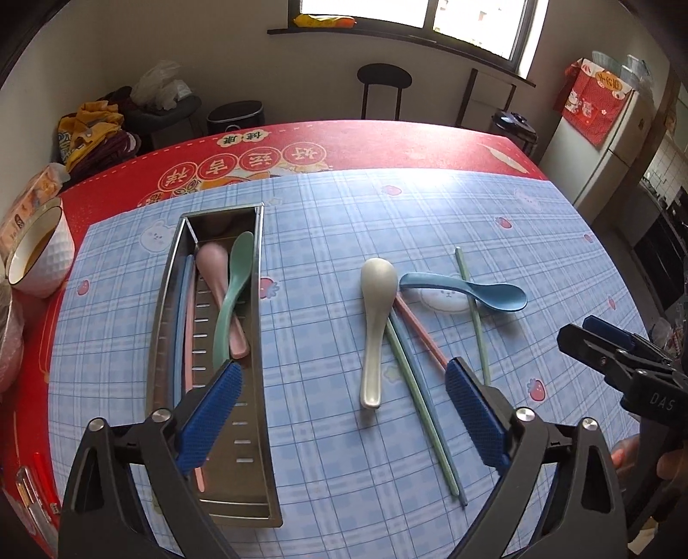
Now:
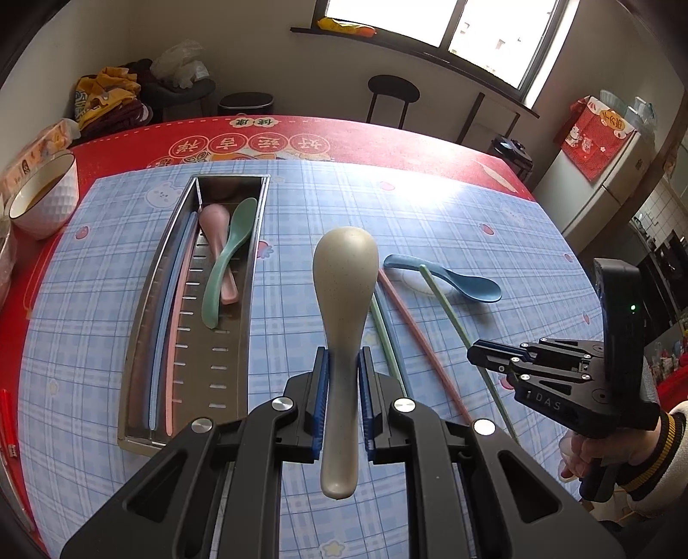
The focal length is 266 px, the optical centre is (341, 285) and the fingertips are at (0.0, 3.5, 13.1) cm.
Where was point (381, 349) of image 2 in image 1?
[404, 383]
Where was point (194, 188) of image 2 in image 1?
[186, 228]
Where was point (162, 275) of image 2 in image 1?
[168, 329]
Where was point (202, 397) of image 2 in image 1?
[229, 453]
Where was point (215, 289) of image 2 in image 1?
[223, 343]
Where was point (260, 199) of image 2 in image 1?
[256, 233]
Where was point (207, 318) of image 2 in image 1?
[219, 373]
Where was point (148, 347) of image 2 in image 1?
[166, 407]
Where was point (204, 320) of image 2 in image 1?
[217, 375]
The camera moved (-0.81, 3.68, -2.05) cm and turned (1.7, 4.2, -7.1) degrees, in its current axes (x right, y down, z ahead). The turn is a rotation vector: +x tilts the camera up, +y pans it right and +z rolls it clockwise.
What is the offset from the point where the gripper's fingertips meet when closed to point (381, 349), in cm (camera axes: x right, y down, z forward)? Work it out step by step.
Match in image 1: (404, 383)
Lens distortion: too large to triangulate
Depth by eye ≈ 23.0 cm
Right of the camera ≈ 3.5 cm
Down from the camera ≈ 5.7 cm
From the fingertips = (right, down, depth) − fingertips = (3.5, 5.7, 23.0) − (0.0, 3.5, 13.1) = (3.5, 2.2, 9.9) cm
Between the fingers? no
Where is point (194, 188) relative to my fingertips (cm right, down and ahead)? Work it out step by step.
Match in image 1: (186, 228)
Lens distortion: too large to triangulate
Depth by eye ≈ 25.3 cm
Right of the camera ≈ -16.8 cm
Down from the camera ≈ -11.1 cm
From the fingertips = (right, down, depth) − fingertips = (-16.8, -11.1, 25.3) − (0.0, 3.5, 13.1) = (-16.8, -14.6, 12.2) cm
Between the fingers? no
